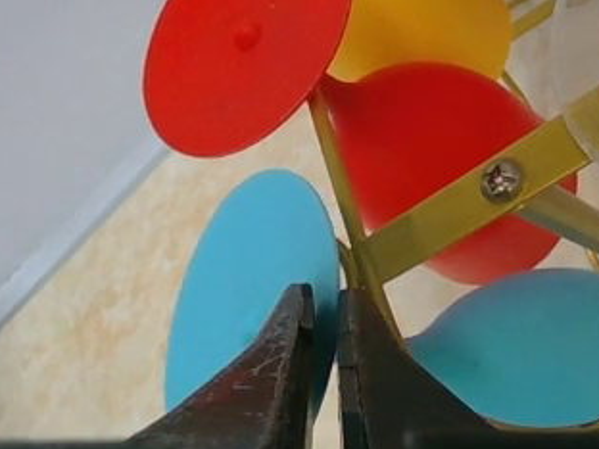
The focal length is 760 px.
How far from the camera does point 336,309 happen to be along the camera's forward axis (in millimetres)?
140

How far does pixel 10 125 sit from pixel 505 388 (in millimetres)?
634

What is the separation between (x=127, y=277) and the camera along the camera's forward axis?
29.94 inches

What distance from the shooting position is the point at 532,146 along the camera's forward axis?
0.482ft

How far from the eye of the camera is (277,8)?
0.20 meters

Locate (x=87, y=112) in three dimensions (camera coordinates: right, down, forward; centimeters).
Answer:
(-20.2, -10.8, 73.2)

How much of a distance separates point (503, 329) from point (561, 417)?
0.081 ft

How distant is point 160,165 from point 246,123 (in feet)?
1.92

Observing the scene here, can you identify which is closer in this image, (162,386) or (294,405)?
(294,405)

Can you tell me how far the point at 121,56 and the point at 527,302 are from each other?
22.76 inches

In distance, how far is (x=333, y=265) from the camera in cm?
15.1

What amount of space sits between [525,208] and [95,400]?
66.6cm

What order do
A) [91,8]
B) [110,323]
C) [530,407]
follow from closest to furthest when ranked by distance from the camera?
[530,407] < [91,8] < [110,323]

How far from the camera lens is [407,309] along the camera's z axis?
0.55 m

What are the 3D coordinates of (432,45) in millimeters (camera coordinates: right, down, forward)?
(54, -73, 301)

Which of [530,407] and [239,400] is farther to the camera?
[530,407]

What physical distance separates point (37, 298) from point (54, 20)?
0.34m

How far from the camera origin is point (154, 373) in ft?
2.31

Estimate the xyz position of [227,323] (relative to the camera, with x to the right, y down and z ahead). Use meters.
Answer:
(-0.016, 0.023, 0.176)

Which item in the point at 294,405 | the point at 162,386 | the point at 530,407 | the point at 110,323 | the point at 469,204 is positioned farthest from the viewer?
the point at 110,323

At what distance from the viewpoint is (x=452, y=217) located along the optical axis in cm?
15.6

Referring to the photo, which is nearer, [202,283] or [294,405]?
[294,405]

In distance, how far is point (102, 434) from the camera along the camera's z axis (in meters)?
0.73
